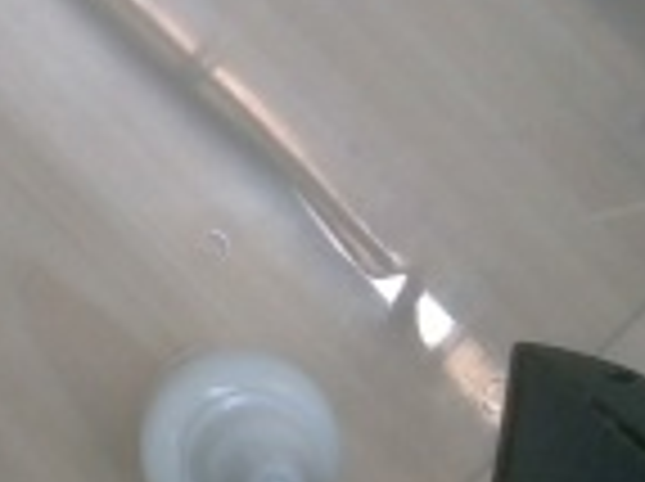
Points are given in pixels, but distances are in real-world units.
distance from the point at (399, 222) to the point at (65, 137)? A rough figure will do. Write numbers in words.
Seven centimetres.

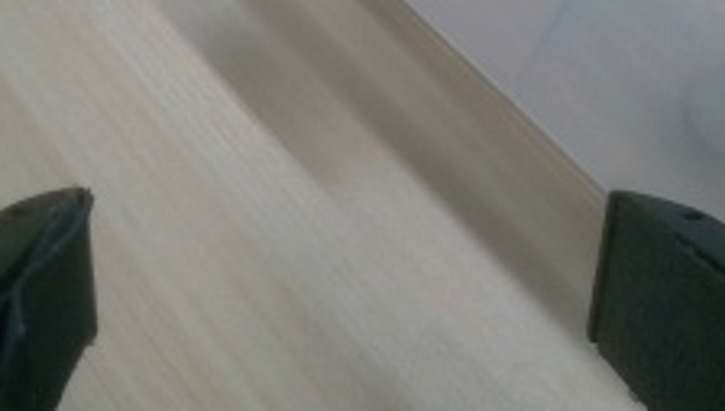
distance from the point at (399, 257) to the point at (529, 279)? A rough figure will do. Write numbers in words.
Three centimetres.

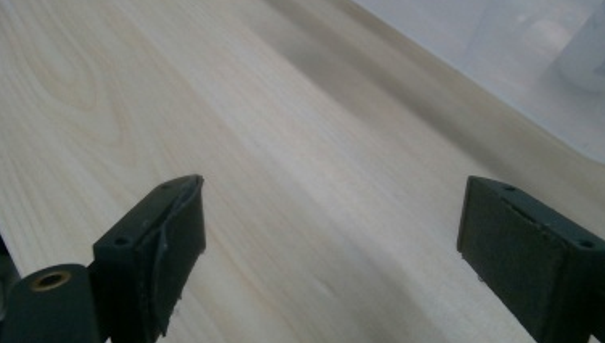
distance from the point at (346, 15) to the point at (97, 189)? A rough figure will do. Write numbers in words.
Sixteen centimetres.

